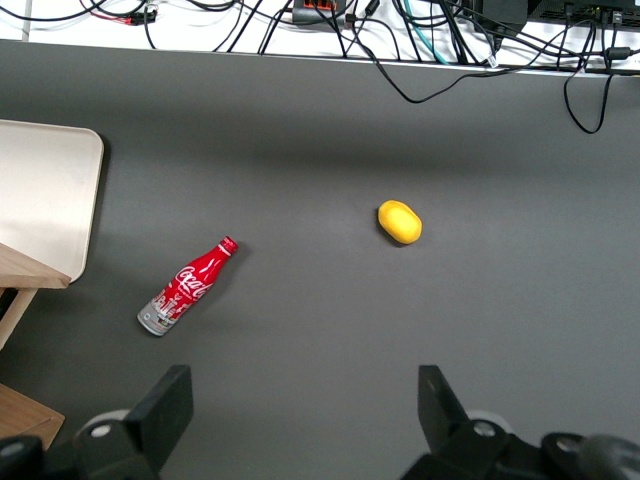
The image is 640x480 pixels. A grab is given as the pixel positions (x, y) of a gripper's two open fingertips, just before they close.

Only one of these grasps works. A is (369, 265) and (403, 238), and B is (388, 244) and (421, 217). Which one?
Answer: B

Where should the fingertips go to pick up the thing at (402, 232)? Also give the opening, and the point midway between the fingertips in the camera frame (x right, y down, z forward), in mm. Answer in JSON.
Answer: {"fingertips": [[378, 238], [416, 207]], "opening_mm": 86, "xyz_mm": [125, -31, 662]}

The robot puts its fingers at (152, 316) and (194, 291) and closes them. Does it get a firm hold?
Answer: No

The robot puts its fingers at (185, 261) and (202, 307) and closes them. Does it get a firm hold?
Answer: Yes

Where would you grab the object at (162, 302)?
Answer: [[178, 268], [209, 299]]

